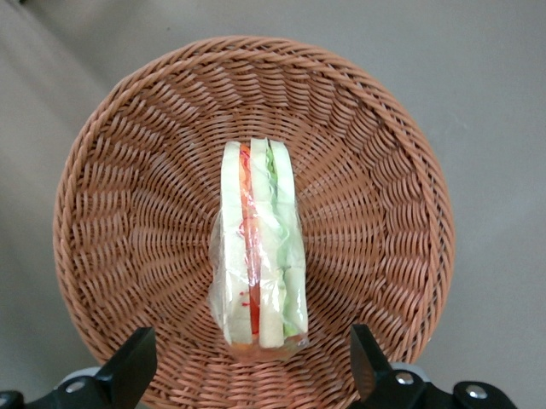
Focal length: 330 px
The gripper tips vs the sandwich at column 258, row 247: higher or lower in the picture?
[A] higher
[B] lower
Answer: B
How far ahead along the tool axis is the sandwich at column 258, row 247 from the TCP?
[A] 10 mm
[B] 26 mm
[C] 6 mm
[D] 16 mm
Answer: B
